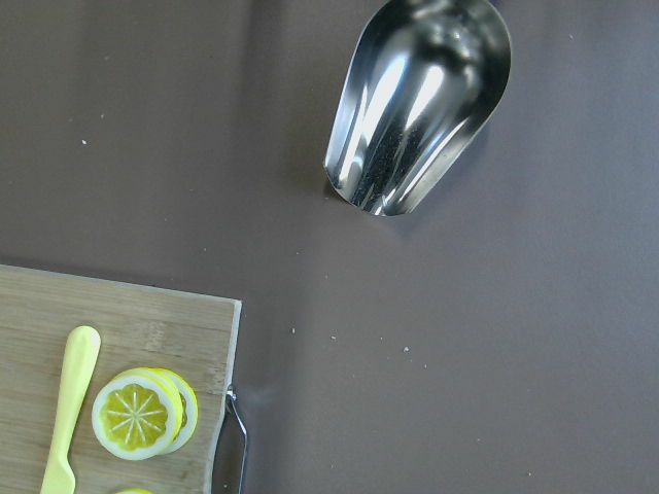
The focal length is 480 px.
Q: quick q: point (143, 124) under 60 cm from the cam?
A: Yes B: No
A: A
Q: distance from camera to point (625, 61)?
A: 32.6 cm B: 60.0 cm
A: A
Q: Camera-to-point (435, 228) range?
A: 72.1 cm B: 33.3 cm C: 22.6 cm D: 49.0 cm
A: B
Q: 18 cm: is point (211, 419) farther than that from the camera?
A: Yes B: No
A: A
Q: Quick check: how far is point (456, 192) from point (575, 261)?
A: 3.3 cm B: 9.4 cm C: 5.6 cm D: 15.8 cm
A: B
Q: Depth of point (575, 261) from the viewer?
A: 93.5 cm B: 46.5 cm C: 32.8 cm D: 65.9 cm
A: C
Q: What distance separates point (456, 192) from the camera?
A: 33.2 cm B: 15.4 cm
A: A
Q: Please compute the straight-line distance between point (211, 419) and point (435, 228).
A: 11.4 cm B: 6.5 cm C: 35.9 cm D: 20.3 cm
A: D
